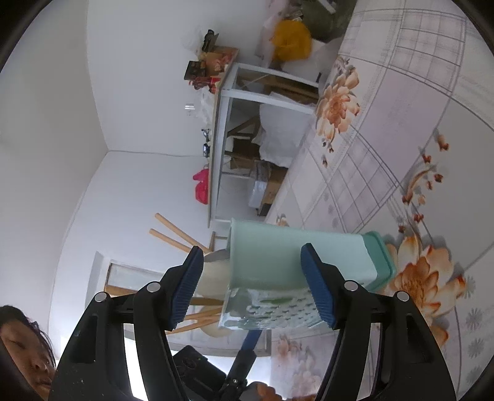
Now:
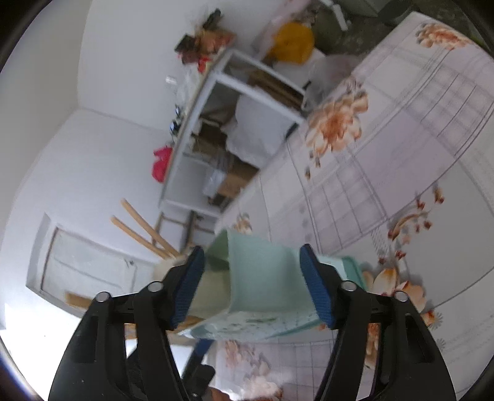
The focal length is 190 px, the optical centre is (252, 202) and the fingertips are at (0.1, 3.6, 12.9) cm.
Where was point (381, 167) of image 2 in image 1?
[382, 133]
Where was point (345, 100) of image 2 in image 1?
[339, 80]
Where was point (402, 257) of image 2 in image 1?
[420, 220]
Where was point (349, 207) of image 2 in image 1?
[363, 182]
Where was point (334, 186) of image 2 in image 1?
[348, 166]
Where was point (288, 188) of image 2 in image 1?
[312, 180]
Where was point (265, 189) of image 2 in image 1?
[295, 187]
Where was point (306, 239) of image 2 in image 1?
[333, 225]
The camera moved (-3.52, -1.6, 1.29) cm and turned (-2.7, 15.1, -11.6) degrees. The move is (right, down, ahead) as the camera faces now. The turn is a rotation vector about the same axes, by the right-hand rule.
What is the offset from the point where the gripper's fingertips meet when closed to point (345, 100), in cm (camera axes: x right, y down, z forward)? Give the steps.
Match in image 1: (339, 80)
Lens distortion: too large to triangulate
Depth by eye ~ 23.5 cm
Right of the camera ~ 14.2 cm
Down from the camera ~ -15.8 cm
Offset = (right, down, depth) - fingertips = (14.2, -15.8, 23.5) - (0.1, 3.6, 12.9) = (14.1, -19.4, 10.6) cm
Between the fingers? no
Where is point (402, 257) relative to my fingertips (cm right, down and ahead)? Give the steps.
Match in image 1: (420, 220)
Lens distortion: significant, but it mostly cancels in the depth
Corrected for the turn = (420, 220) rotated by (2.7, -15.1, 11.6) degrees = (341, 232)
Disparity in x = 341 - 402 = -61 px
Pixels from centre = 341 - 252 = 89 px
Depth = (focal length * move right - pixels from centre * move ahead) / disparity = (190 * (-3.52) - 89 * 1.29) / (-61) = (-668.8 - 114.81) / (-61) = -783.61 / (-61) = 12.8 cm
Right of the camera ~ 13.6 cm
Down from the camera ~ 5.0 cm
Offset = (right, down, depth) - fingertips = (13.6, 5.0, 12.8) - (0.1, 3.6, 12.9) = (13.5, 1.4, -0.1) cm
Between the fingers? no
